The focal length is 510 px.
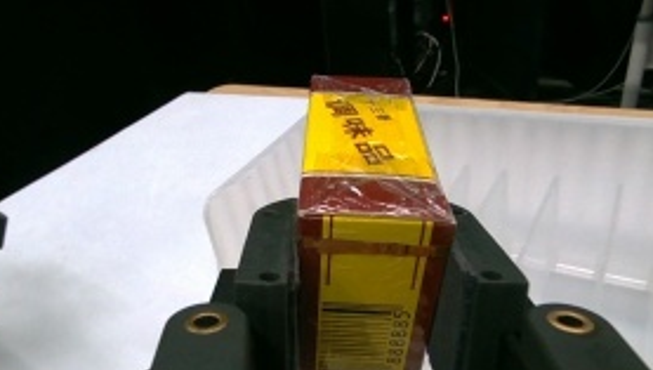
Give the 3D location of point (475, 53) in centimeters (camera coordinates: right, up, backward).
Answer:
(55.9, 49.5, -198.4)

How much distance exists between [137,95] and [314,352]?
133.9cm

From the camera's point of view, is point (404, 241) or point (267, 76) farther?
point (267, 76)

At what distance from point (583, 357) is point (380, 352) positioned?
0.040m

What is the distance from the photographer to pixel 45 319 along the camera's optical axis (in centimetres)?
33.0

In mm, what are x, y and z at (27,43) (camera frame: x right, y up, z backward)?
(-626, 295, -1072)

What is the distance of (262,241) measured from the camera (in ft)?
0.289

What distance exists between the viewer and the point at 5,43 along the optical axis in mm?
1038

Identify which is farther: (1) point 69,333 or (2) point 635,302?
(1) point 69,333

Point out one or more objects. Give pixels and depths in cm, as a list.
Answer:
- narrow red-and-yellow box (368, 281): 8.7 cm

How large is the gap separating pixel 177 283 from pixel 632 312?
26.8cm

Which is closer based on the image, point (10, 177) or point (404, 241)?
point (404, 241)

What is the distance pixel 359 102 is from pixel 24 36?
1166 millimetres

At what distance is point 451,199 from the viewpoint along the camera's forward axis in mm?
271

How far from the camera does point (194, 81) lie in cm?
145.7

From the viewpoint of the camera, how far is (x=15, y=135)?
108.6 cm

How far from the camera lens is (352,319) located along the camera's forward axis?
90mm

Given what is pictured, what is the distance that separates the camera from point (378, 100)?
5.32 inches
